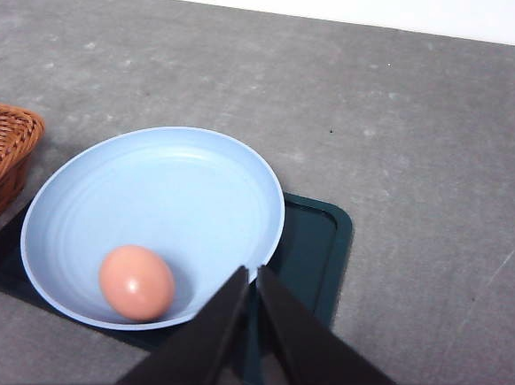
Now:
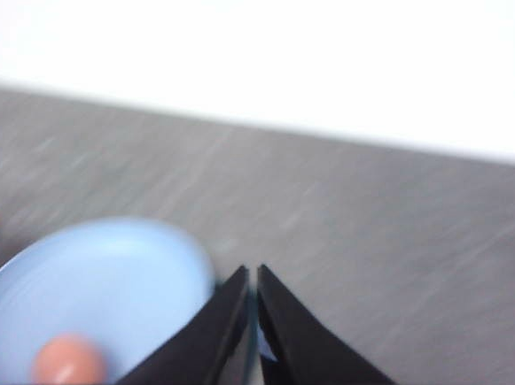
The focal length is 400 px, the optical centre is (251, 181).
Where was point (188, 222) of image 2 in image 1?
[251, 131]
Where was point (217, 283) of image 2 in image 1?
[285, 199]
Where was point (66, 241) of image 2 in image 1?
[119, 149]
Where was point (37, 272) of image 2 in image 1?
[91, 182]
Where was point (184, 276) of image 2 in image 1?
[251, 191]
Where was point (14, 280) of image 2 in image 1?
[67, 190]
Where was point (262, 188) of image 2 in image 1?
[336, 93]
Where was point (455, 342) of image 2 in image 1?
out of view
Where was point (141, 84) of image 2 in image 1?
out of view
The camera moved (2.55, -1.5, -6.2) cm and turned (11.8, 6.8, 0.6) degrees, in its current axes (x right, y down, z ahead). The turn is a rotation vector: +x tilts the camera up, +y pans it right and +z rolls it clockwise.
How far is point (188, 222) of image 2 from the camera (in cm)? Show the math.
In image 1: (251, 131)
Lens distortion: small
Corrected for the turn = (251, 131) rotated by (-11.8, -6.8, -0.6) degrees = (203, 214)
Disparity in x = 203 - 188 = 15 px
Pixels from centre = 203 - 251 = -48 px
Depth = (focal length * move right - pixels from centre * move ahead) / disparity = (400 * 2.55 - (-48) * (-6.2)) / 15 = (1020 - 297.6) / 15 = 722.4 / 15 = 48.2 cm
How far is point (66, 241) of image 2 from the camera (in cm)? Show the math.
In image 1: (119, 149)
Lens distortion: small
Corrected for the turn = (119, 149) rotated by (-11.8, -6.8, -0.6) degrees = (63, 234)
Disparity in y = 234 - 241 = -7 px, too small to triangulate
Depth: about 40.2 cm
